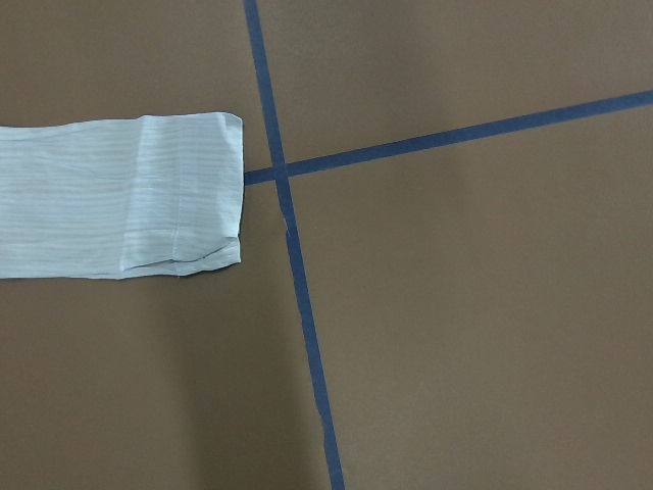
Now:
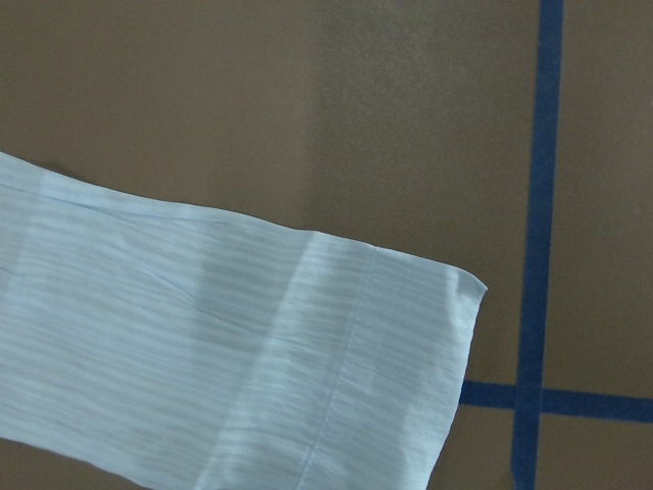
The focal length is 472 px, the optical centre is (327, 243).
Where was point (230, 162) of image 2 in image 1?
[91, 93]
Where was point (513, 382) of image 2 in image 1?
[270, 165]
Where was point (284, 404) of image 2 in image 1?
[155, 212]
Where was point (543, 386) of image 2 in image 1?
[285, 162]
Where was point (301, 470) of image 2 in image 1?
[172, 241]
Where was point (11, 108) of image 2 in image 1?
out of view
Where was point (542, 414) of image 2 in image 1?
[289, 178]
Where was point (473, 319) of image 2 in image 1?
[240, 137]
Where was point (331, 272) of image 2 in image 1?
[160, 136]
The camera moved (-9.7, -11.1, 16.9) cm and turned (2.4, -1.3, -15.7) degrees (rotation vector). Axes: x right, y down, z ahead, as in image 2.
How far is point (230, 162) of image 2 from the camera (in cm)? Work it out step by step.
Same point in image 1: (91, 93)
Lens distortion: small
Corrected for the turn = (91, 93) rotated by (-2.4, 1.3, 15.7) degrees = (153, 61)
Disparity in y = 61 - 162 = -101 px
Pixels from centre = 61 - 243 = -182 px
Depth = (focal length * move down - pixels from centre * move ahead) / disparity = (472 * (-11.1) - (-182) * 16.9) / (-101) = (-5239.2 - (-3075.8)) / (-101) = -2163.4 / (-101) = 21.4 cm
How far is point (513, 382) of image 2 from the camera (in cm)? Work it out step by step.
Same point in image 1: (270, 165)
Lens distortion: small
Corrected for the turn = (270, 165) rotated by (-2.4, 1.3, 15.7) degrees = (301, 174)
Disparity in x = 301 - 513 = -212 px
Pixels from centre = 301 - 327 = -26 px
Depth = (focal length * move right - pixels from centre * move ahead) / disparity = (472 * (-9.7) - (-26) * 16.9) / (-212) = (-4578.4 - (-439.4)) / (-212) = -4139 / (-212) = 19.5 cm
